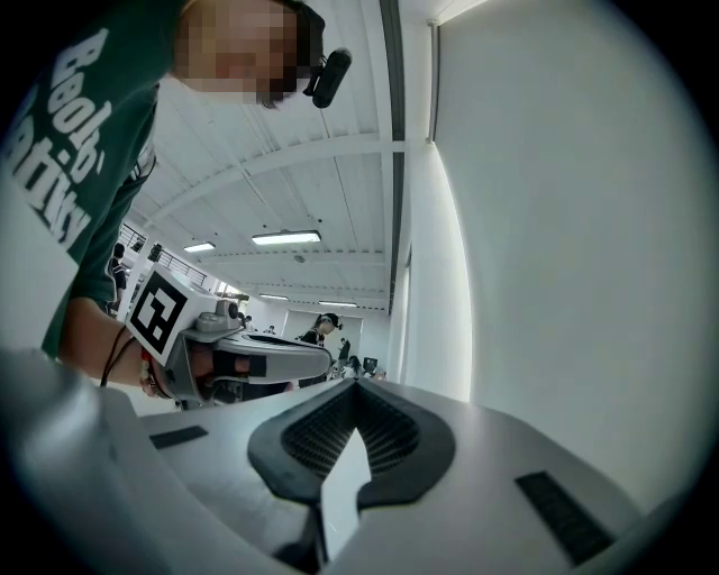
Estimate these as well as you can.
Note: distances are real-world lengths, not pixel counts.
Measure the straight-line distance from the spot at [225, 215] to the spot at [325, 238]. The distance is about 1.76 metres.
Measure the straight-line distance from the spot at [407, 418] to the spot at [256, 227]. The distance is about 3.26 metres.
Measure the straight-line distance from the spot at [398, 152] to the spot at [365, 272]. The distance is about 2.51 metres.
